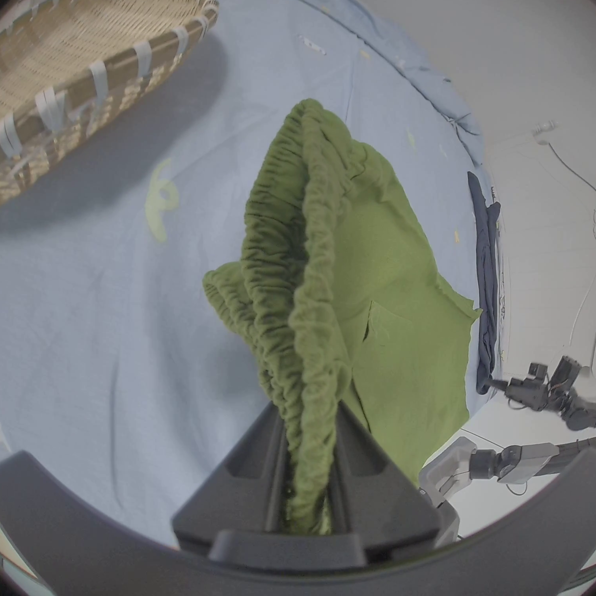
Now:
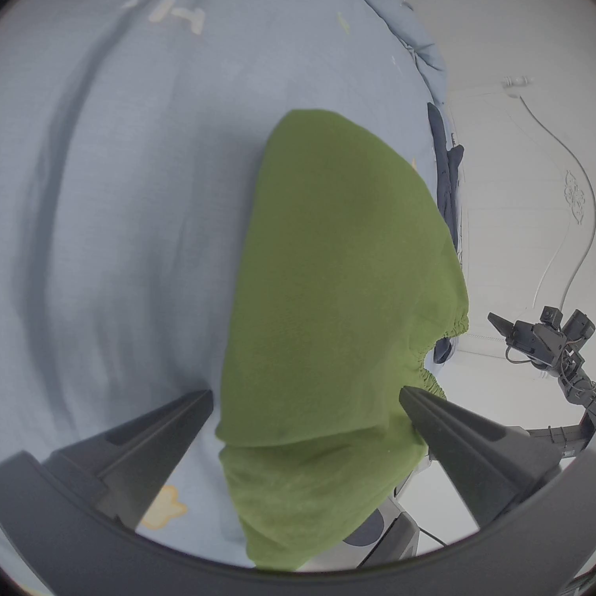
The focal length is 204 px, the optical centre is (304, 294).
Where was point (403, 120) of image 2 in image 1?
[449, 201]
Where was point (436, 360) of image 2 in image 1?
[479, 390]
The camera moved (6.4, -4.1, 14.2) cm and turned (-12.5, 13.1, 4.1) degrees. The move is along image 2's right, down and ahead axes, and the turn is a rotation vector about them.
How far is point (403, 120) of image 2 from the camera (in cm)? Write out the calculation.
In image 1: (449, 201)
Lens distortion: too large to triangulate
Depth by eye ≈ 23.5 cm
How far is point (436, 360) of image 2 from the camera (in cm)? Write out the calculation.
In image 1: (479, 390)
Lens distortion: too large to triangulate
Depth by eye ≈ 47.7 cm
